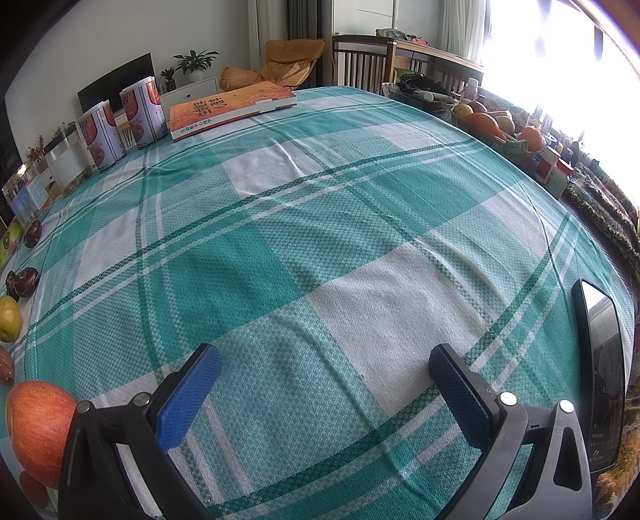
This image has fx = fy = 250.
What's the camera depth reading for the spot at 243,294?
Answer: 5.1 inches
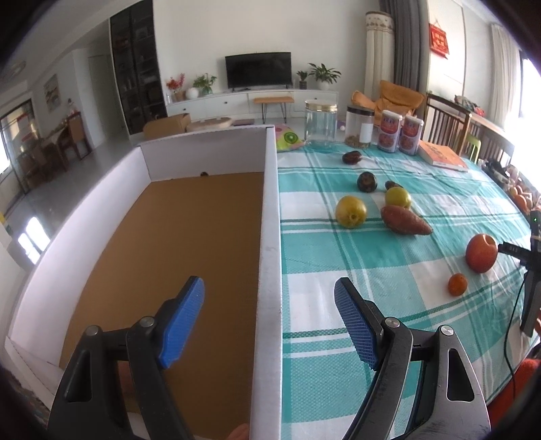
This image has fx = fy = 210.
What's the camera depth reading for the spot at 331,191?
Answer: 14.8 inches
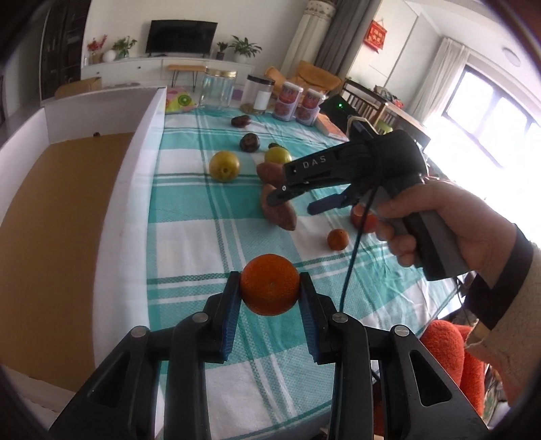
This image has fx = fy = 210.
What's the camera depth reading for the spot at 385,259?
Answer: 12.5 inches
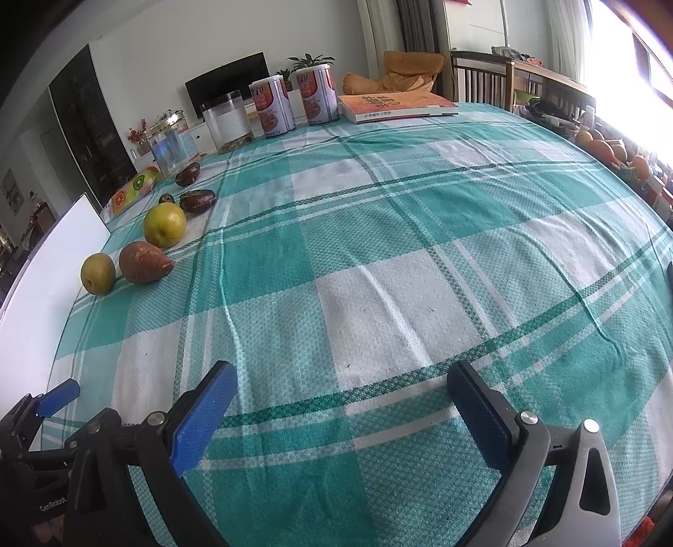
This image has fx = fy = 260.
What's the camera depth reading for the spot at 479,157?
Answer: 9.6 inches
